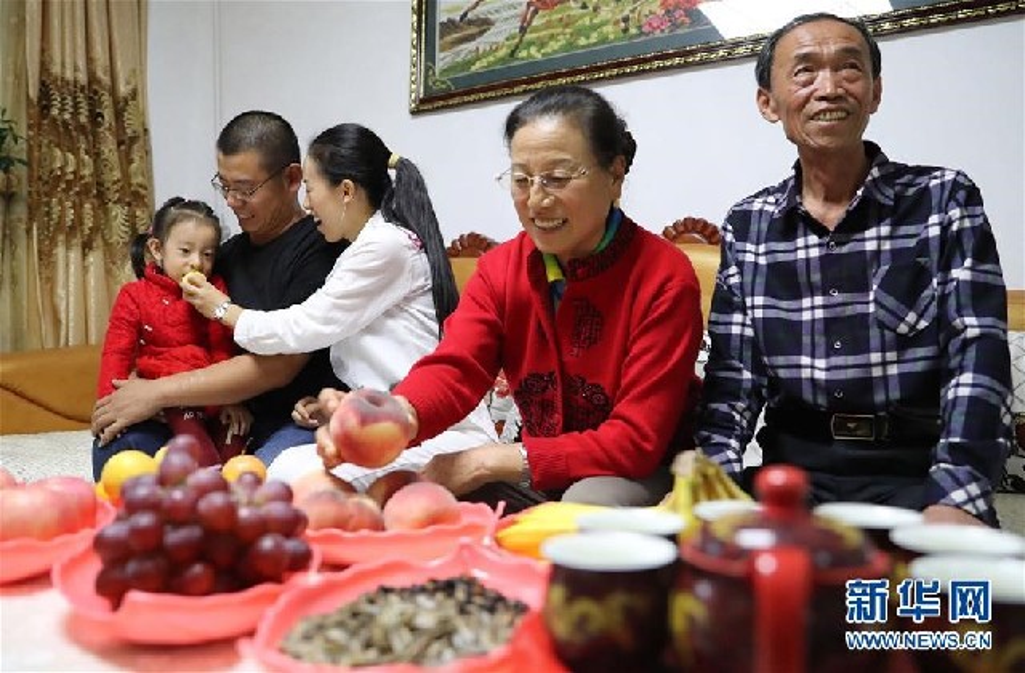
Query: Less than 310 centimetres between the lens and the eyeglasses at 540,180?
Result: yes
